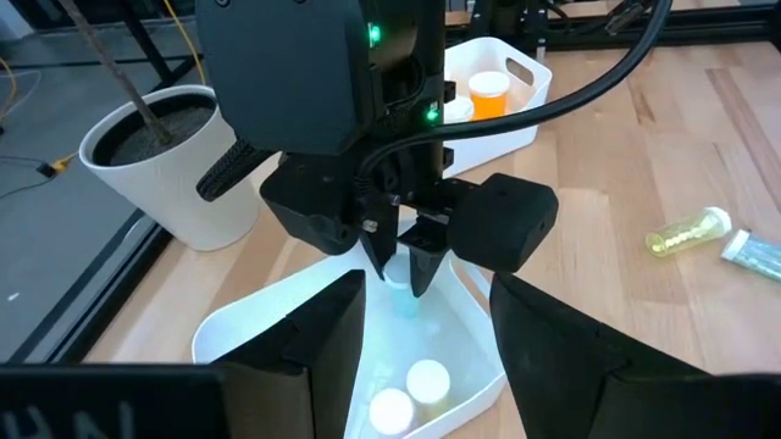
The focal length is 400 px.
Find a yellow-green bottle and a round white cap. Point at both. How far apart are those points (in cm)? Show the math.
Yellow-green bottle: at (703, 227), depth ≈ 34.1 cm
Round white cap: at (392, 409), depth ≈ 23.8 cm
Difference across the image ≈ 29.2 cm
Depth difference = 34.1 − 23.8 = 10.3 cm
Total distance = √(difference across the image² + depth difference²) = √(29.2² + 10.3²) = 31.0 cm
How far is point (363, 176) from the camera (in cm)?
18.1
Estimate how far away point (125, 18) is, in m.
2.530
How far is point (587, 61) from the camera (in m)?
0.581
